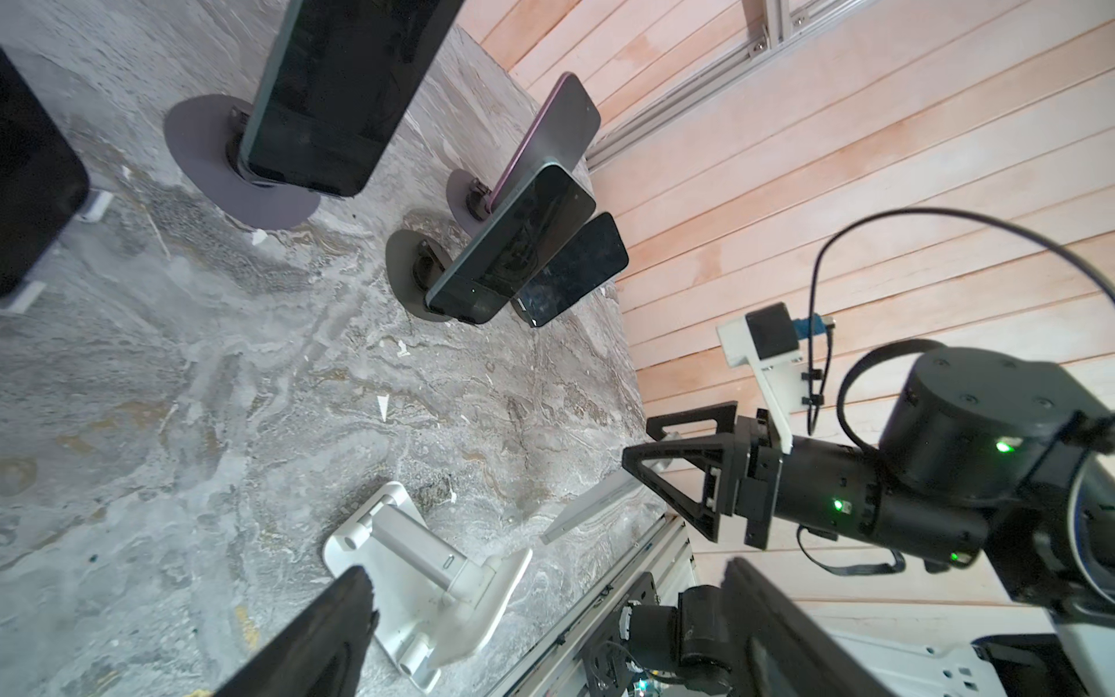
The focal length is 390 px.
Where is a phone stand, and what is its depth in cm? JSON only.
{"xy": [203, 124], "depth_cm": 24.4}
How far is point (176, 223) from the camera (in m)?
0.222
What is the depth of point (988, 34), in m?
0.554
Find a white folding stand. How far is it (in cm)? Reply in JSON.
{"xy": [420, 635], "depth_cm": 27.1}
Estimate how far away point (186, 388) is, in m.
0.207
